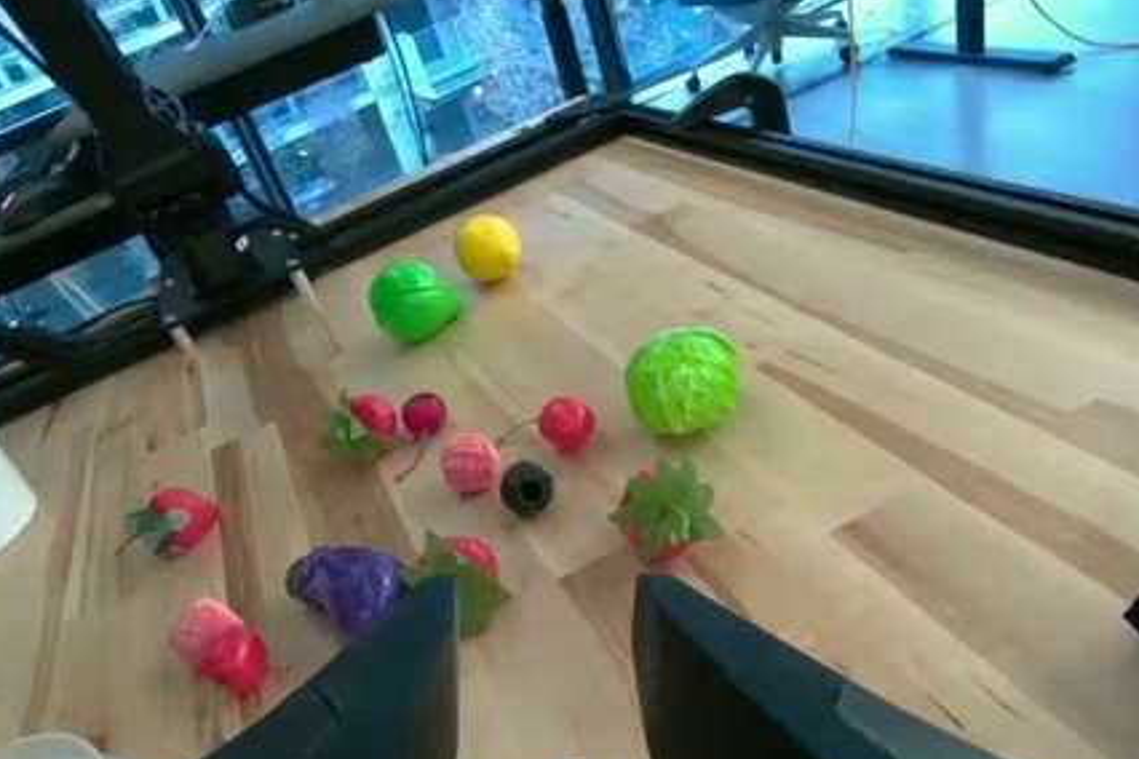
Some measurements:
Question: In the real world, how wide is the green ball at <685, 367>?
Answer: Looks like 1.8 inches.

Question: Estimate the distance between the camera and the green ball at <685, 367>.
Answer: 14.2 inches.

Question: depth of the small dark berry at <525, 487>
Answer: The camera is 14.5 inches from the small dark berry at <525, 487>.

